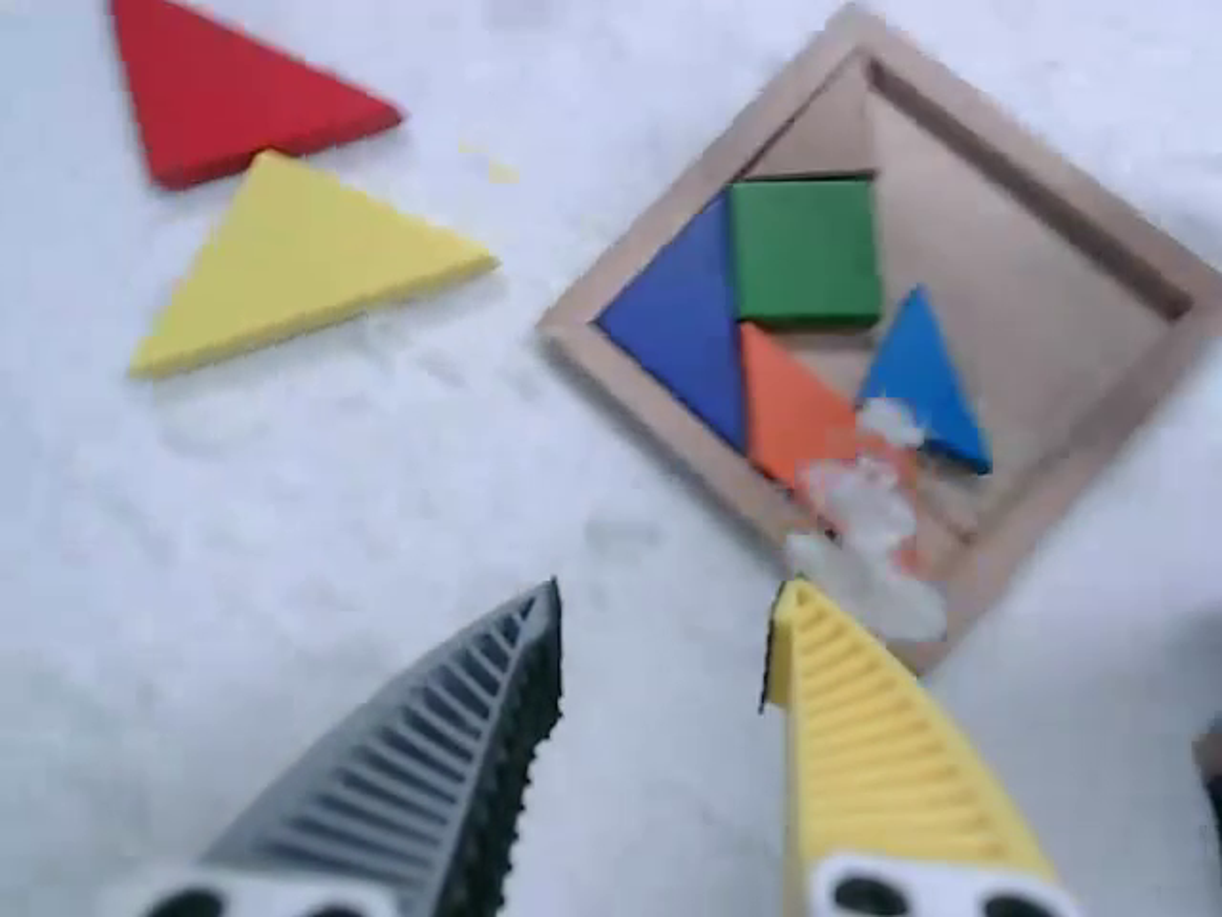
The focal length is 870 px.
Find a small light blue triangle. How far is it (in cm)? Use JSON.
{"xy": [927, 373], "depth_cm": 18.9}
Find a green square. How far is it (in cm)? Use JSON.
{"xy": [802, 251], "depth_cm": 18.9}
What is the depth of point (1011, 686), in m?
0.186
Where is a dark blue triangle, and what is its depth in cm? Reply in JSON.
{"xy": [686, 325], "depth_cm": 19.0}
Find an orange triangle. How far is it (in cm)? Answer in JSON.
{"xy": [793, 419], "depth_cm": 18.5}
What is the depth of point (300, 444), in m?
0.193
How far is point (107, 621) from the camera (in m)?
0.193
